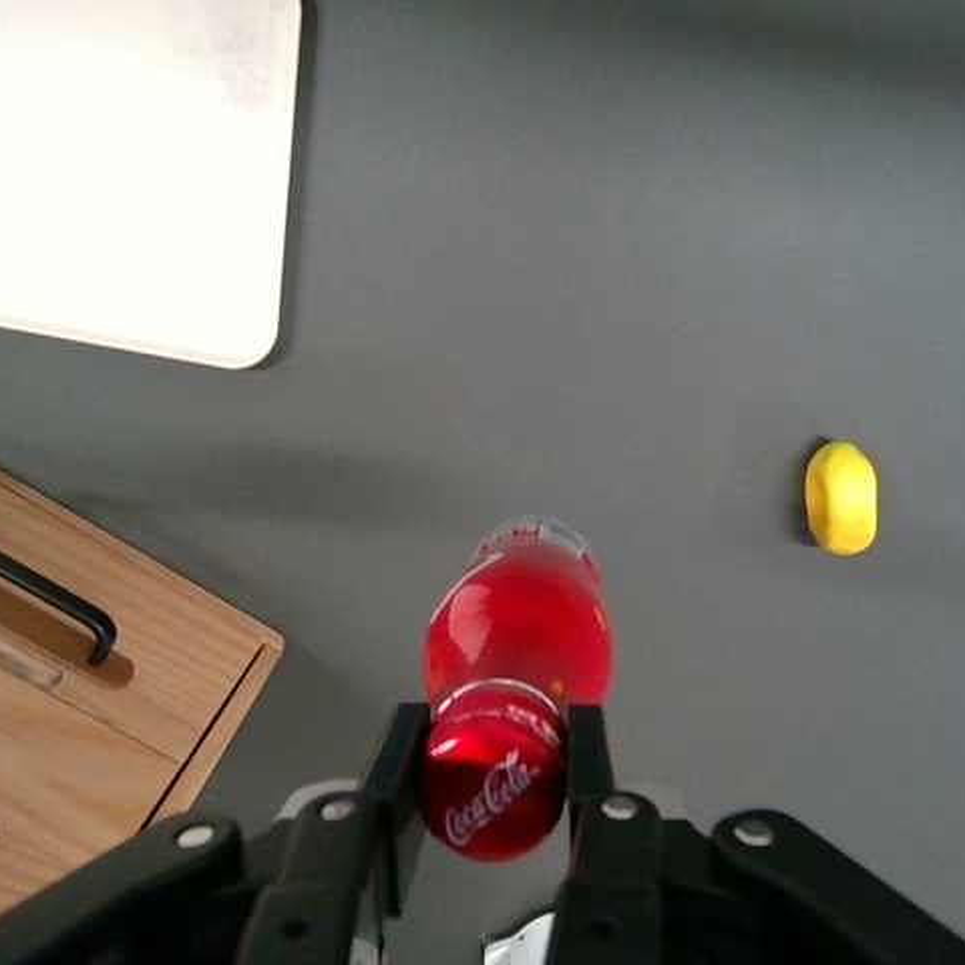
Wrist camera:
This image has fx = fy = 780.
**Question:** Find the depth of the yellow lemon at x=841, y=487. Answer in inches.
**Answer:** Close to 21.2 in.

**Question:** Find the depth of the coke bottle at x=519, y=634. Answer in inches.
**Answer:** Close to 7.1 in.

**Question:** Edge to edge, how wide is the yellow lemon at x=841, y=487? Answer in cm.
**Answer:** It measures about 4.8 cm.

